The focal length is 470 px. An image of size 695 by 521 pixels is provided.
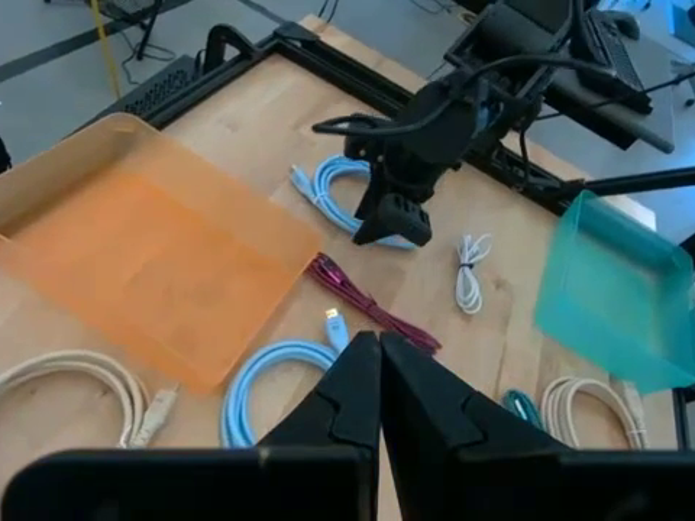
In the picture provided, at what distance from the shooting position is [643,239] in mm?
726

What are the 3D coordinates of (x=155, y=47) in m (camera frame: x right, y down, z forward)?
(-0.884, -0.984, 2.122)

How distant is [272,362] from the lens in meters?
0.426

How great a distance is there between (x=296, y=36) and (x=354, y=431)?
850 mm

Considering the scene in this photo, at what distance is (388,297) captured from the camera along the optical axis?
0.538m

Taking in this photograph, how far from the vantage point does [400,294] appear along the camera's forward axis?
1.796 ft

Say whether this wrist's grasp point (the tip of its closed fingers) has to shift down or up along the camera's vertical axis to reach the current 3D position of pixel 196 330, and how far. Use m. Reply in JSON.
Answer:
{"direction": "down", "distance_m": 0.045}

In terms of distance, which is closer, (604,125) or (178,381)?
(178,381)

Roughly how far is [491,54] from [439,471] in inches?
16.90

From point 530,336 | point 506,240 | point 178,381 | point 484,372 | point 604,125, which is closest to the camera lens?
point 178,381

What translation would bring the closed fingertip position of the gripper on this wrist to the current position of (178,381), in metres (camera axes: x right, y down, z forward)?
(-0.152, 0.084, 0.287)

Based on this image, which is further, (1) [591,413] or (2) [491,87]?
(1) [591,413]

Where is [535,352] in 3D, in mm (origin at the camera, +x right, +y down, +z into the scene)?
(223, 110, 564)

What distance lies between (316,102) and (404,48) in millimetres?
2376

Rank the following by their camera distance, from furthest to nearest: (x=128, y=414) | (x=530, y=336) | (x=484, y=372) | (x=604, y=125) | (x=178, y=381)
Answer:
1. (x=604, y=125)
2. (x=530, y=336)
3. (x=484, y=372)
4. (x=178, y=381)
5. (x=128, y=414)

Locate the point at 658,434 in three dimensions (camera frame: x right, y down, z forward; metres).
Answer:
(0.362, 0.204, 0.552)

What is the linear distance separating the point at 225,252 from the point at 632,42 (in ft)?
4.401

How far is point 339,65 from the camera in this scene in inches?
31.75

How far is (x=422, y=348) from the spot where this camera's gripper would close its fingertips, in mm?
402

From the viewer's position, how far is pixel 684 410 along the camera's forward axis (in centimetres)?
59.5

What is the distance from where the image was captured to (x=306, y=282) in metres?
0.510

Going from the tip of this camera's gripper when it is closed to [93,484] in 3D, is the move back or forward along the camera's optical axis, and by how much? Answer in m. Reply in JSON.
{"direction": "back", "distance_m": 0.075}

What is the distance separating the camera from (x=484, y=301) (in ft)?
1.934

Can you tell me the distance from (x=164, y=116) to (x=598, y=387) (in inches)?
23.85

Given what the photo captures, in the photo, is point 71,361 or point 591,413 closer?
point 71,361

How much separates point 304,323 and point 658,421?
1.452 ft

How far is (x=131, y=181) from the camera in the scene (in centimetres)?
50.8
